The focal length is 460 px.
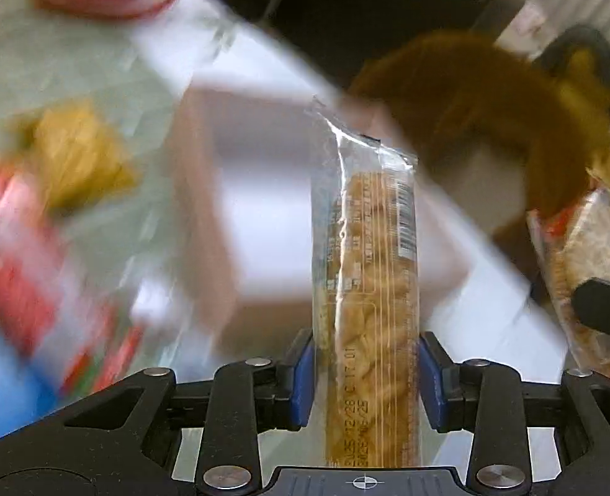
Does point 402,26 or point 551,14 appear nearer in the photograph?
point 402,26

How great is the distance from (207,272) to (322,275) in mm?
156

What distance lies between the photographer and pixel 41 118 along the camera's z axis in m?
0.298

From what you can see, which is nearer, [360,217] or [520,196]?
[360,217]

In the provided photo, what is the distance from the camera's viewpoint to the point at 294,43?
2.355 meters

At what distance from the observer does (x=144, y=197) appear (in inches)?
13.58

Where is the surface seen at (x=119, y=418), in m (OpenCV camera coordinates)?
(-0.038, 0.034, 0.085)

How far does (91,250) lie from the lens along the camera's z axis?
0.977 ft

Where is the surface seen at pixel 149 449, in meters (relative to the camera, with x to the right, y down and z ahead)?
(-0.028, 0.036, 0.074)

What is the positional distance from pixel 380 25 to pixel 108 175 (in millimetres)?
2023

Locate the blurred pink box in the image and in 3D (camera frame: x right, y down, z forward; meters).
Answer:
(262, 217), at (-0.035, -0.025, 0.383)

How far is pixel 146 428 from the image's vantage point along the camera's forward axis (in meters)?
0.075

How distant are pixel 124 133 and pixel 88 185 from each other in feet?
0.280

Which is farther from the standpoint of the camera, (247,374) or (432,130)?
(432,130)

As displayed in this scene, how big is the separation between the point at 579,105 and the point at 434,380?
2.198m

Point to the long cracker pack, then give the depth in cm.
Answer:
(370, 298), 13.8 cm

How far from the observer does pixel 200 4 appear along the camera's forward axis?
553 millimetres

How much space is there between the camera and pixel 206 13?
547mm

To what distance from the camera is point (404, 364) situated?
5.21 inches
